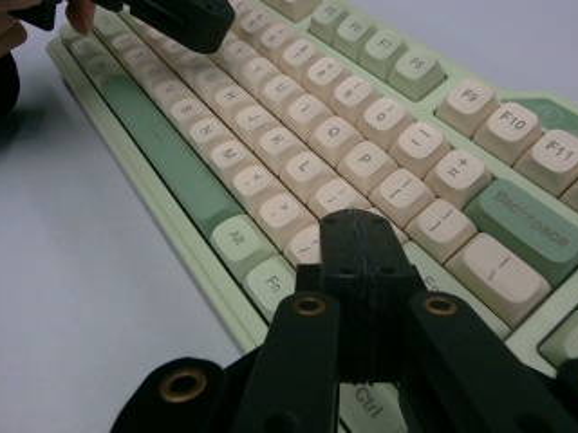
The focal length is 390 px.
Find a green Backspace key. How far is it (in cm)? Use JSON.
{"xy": [526, 226], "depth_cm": 12.6}
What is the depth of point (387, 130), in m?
0.155
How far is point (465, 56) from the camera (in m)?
0.209
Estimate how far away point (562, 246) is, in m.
0.121
